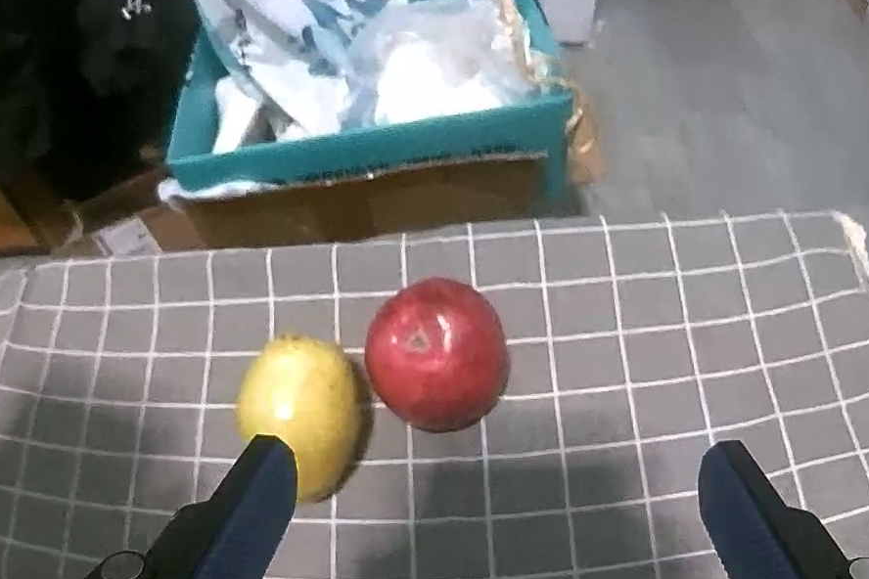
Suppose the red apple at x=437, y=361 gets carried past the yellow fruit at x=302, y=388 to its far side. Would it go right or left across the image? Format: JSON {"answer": "left"}
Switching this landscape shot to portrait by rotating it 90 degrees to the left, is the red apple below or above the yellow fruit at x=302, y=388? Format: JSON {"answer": "above"}
